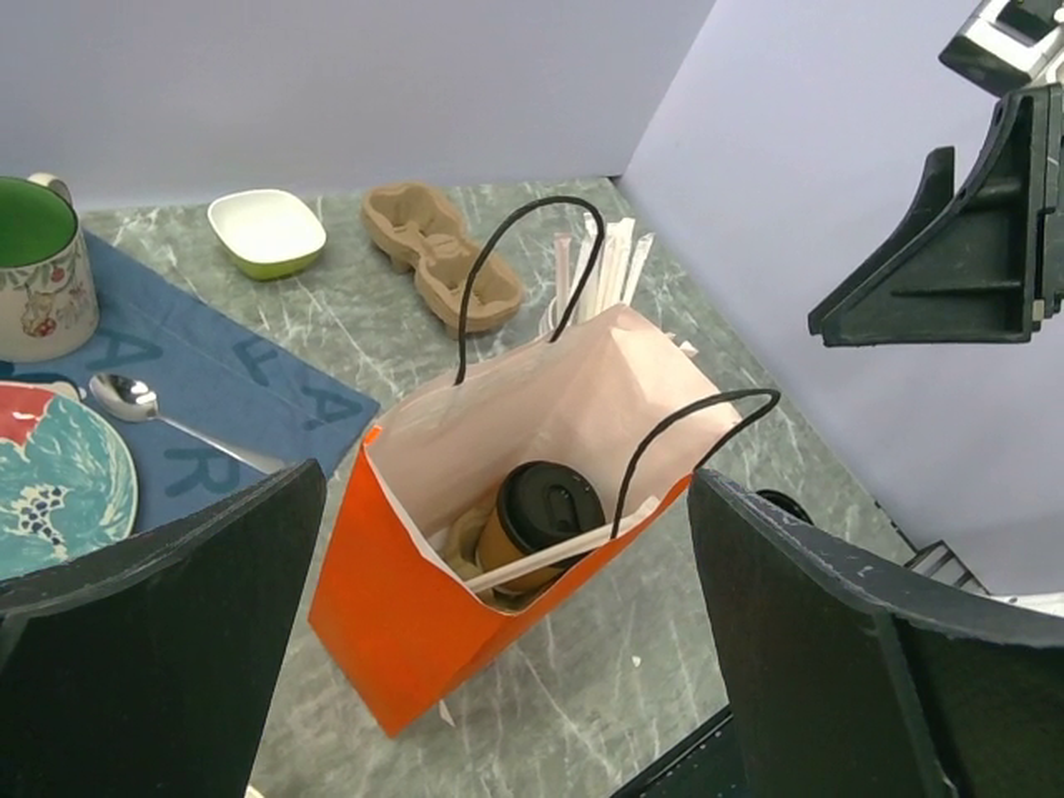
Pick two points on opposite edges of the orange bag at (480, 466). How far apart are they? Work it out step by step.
Actual size ≈ 32.4 cm
Edges: (313, 628), (637, 315)
Size in the image = √((637 - 313)² + (628 - 315)²) = 450 px
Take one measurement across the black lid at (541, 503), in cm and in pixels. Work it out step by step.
Actual size ≈ 7.4 cm
Edges: (501, 520), (588, 484)
Size in the image = √((588 - 501)² + (520 - 484)²) = 94 px
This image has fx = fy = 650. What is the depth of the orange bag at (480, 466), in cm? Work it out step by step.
Depth = focal length · actual size / size in the image = 650 · 32.4 / 450 = 46.8 cm
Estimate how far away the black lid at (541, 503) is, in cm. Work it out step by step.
Depth = focal length · actual size / size in the image = 650 · 7.4 / 94 = 51.2 cm
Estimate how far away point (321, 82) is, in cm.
67.7
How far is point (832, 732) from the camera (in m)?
0.079
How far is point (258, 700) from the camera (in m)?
0.117
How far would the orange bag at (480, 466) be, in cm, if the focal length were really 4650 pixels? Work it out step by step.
Depth = focal length · actual size / size in the image = 4650 · 32.4 / 450 = 334.8 cm
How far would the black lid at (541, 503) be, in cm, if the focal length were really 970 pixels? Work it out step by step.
Depth = focal length · actual size / size in the image = 970 · 7.4 / 94 = 76.4 cm
